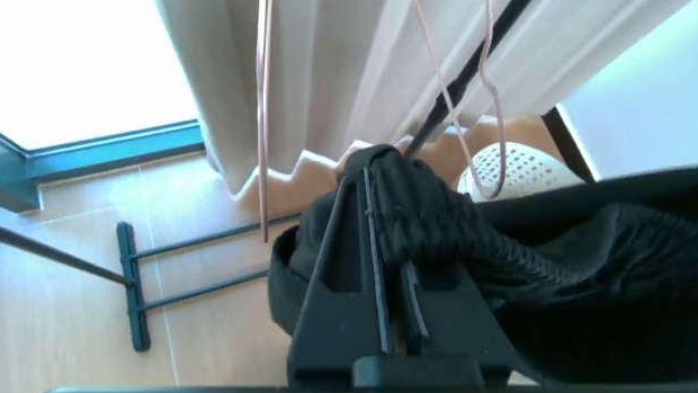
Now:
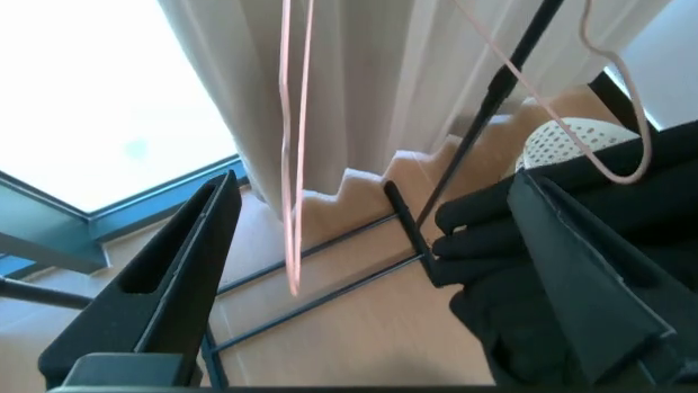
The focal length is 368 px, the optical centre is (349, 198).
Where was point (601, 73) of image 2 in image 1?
[553, 108]
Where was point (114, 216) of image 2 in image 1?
[56, 158]
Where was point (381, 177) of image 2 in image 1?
[335, 163]
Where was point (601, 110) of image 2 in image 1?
[548, 144]
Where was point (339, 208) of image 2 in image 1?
[291, 189]
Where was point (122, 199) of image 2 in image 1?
[68, 142]
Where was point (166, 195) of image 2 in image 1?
[117, 146]
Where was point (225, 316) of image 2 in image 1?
[159, 276]
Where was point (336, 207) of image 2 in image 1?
[287, 187]
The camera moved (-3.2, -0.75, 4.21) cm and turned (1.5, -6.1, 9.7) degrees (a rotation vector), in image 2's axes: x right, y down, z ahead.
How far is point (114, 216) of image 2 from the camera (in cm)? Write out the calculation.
Match in image 1: (56, 158)
Lens distortion: small
With the camera's turn undone = (56, 158) rotated by (-1.5, 6.1, -9.7) degrees = (114, 213)
Parallax in y = 213 − 216 = -3 px, too small to triangulate
Depth by eye ≈ 122.5 cm
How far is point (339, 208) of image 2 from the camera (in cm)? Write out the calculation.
Match in image 1: (291, 189)
Lens distortion: small
With the camera's turn undone = (291, 189) rotated by (-1.5, 6.1, -9.7) degrees = (331, 205)
Parallax in x = 331 − 339 = -8 px, too small to triangulate
Depth by eye ≈ 128.1 cm
